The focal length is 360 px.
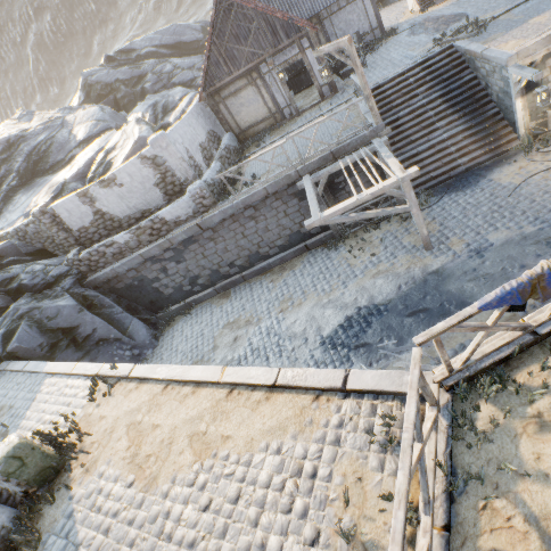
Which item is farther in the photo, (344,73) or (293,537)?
(344,73)

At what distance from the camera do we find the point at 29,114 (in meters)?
28.5

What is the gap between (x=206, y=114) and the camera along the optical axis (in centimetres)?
1778

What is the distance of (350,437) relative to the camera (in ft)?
18.2

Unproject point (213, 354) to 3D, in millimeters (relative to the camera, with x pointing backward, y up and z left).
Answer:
(-13972, -2933, 2255)

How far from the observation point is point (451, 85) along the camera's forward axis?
14.3 meters

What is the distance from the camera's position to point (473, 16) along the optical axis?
15.5 meters

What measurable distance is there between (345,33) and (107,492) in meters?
23.5

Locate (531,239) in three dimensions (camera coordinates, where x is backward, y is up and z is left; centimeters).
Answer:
(-998, 105, -745)

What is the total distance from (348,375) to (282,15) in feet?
49.9

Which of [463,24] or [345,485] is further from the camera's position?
[463,24]

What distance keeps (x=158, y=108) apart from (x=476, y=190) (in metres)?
23.1

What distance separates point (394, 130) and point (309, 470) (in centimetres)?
1385

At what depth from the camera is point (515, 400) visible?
466 centimetres

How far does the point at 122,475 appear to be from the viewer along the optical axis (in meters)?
7.53

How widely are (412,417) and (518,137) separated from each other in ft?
44.2

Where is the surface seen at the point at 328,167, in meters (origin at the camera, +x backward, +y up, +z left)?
(-12.89, 3.89, -1.95)

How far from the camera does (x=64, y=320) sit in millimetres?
15117

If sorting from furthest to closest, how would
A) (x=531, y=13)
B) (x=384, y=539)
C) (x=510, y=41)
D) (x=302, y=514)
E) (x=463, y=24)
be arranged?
(x=463, y=24)
(x=531, y=13)
(x=510, y=41)
(x=302, y=514)
(x=384, y=539)

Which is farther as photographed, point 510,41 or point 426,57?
point 426,57

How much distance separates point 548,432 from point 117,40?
318 ft

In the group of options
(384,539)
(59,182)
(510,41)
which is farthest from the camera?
(59,182)

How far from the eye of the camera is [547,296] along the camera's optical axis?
4530 mm
